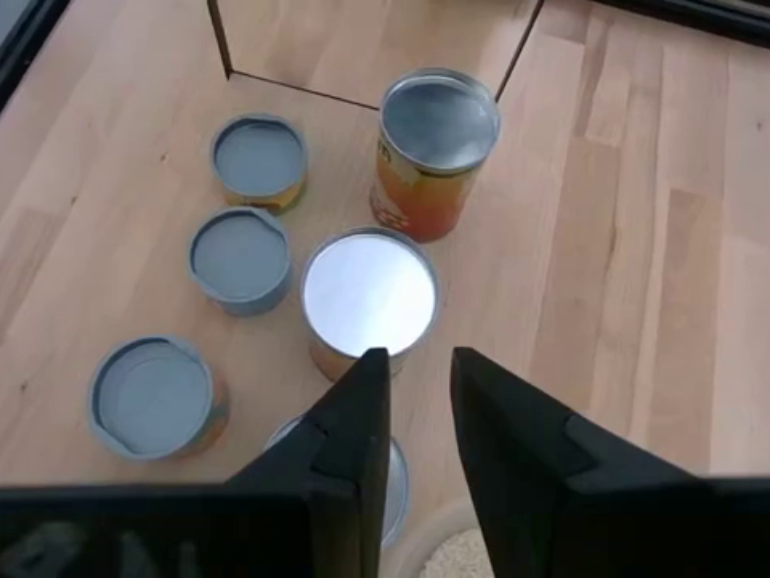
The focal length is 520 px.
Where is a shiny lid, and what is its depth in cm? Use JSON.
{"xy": [438, 109], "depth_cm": 29.0}
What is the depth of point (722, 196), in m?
0.455
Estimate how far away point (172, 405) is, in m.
0.270
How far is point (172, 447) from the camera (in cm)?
26.3
